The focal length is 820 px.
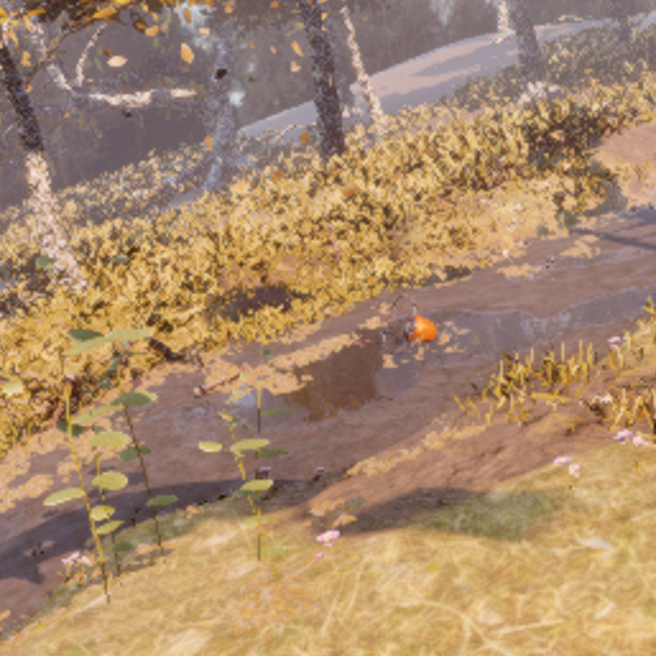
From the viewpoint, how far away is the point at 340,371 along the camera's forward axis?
13.6 metres

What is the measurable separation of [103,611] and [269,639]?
2.15 metres

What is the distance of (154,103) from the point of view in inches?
2512

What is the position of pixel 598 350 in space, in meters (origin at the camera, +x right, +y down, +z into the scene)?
(3.69, 0.23, 11.58)

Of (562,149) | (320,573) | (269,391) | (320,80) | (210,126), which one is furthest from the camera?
(210,126)

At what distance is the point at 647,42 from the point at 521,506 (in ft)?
175

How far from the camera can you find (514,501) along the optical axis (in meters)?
7.35

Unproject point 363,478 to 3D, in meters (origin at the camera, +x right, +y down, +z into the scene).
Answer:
(0.37, 1.58, 9.32)

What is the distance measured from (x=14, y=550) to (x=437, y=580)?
19.3 ft

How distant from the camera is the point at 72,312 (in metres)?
16.4

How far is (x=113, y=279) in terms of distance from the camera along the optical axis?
64.4 feet

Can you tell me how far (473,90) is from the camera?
5988 centimetres

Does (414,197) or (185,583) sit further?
(414,197)

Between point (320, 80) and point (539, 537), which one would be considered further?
point (320, 80)

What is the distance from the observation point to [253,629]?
645cm

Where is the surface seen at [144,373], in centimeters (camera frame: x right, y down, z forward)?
(-372, 83, 1653)

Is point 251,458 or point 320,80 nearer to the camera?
point 251,458

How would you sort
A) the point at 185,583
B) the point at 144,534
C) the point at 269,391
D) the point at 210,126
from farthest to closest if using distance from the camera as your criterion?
the point at 210,126, the point at 269,391, the point at 144,534, the point at 185,583

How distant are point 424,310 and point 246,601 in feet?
31.8

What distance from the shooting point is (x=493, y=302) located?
1525 centimetres

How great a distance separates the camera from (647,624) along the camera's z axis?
5.44 metres

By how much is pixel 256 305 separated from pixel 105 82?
59.2 metres

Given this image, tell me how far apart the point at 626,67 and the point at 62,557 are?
1955 inches
